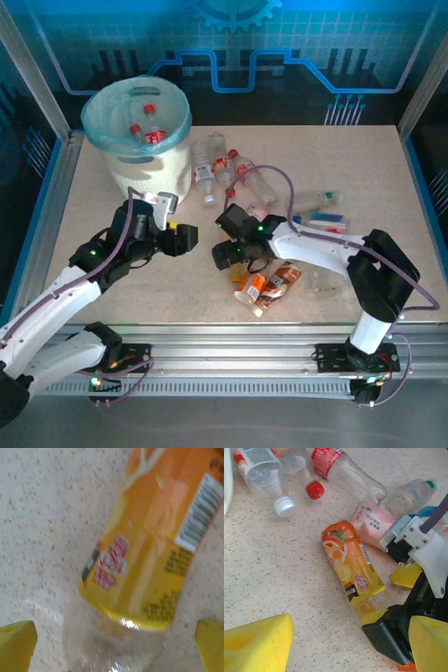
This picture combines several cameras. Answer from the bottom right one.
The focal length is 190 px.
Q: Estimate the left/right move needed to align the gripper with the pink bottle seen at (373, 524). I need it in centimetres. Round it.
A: right by 4 centimetres
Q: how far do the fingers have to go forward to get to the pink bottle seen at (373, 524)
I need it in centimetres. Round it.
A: 25 centimetres
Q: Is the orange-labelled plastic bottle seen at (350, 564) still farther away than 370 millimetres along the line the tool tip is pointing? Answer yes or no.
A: no
